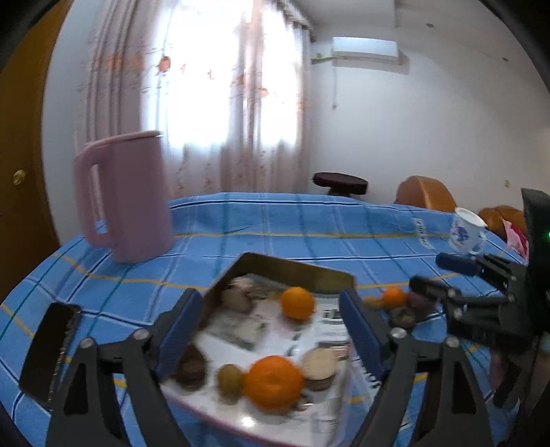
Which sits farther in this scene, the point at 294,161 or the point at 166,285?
the point at 294,161

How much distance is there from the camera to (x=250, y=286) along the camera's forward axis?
0.235m

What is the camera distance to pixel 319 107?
2.208m

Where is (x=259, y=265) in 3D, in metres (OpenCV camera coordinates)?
(-0.012, 0.040, 0.277)

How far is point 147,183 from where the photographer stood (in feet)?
0.945

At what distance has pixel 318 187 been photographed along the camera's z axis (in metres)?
2.484

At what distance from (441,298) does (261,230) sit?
13.16 inches

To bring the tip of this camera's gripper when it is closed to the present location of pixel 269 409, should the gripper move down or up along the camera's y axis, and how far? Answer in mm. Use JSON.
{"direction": "down", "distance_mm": 96}

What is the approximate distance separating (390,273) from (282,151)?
1.924 metres

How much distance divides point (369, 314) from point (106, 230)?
1.242ft

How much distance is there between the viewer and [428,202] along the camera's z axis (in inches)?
42.95

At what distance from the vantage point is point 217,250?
35.6cm

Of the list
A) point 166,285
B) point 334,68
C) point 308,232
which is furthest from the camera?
point 334,68

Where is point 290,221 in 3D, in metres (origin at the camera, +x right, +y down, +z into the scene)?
(0.045, -0.028, 0.426)

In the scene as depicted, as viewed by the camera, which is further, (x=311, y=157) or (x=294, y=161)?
(x=311, y=157)

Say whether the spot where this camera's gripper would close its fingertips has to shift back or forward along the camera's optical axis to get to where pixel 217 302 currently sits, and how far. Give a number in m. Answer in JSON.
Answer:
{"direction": "forward", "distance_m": 0.097}

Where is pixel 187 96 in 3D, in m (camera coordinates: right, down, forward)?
(-0.445, -0.759, 0.899)

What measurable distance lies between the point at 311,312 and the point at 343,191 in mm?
2018

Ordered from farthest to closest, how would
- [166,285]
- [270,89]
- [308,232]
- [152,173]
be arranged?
[270,89] → [308,232] → [152,173] → [166,285]

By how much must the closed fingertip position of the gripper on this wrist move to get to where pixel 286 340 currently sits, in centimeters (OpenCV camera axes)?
(1.8, 7.5, 6.8)

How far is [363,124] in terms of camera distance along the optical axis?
2075mm

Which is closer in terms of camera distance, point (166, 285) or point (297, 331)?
point (297, 331)

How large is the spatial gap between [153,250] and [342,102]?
2637 millimetres

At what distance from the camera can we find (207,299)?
8.03 inches

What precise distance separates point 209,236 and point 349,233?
0.932 feet

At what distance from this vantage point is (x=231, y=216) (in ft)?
1.387

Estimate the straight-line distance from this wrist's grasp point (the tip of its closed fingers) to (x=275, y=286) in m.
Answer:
0.148
